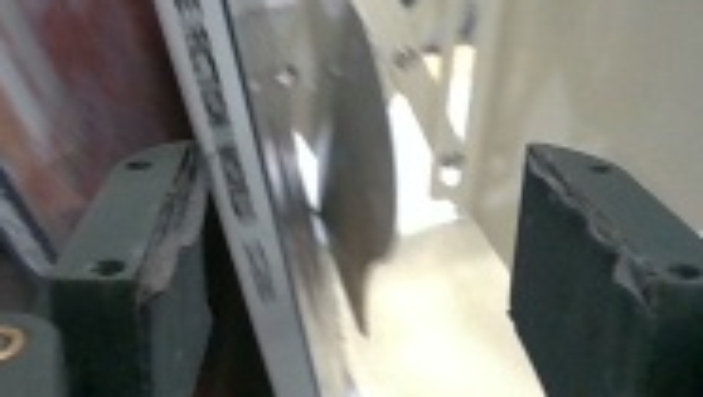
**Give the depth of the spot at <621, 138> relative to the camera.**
~26.4 cm

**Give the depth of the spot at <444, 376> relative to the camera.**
~32.4 cm

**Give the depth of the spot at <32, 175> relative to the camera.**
~9.1 cm

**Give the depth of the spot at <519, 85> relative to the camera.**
~31.7 cm

